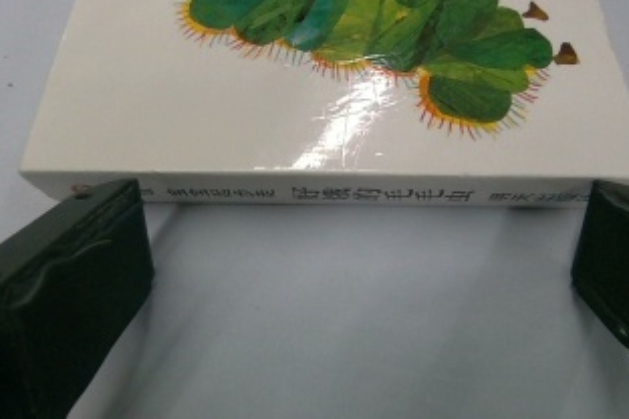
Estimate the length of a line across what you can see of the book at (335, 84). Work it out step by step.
Actual size: about 12.5 cm
Opposite edges: (49, 84), (623, 84)
Apparent size = 623 - 49 = 574 px
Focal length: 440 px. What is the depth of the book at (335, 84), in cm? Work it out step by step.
Depth = focal length * actual size / apparent size = 440 * 12.5 / 574 = 9.6 cm
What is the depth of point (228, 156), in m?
0.089
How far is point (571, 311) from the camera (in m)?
0.094
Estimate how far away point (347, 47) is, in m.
0.101
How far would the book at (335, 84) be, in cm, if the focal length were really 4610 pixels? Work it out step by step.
Depth = focal length * actual size / apparent size = 4610 * 12.5 / 574 = 100.4 cm
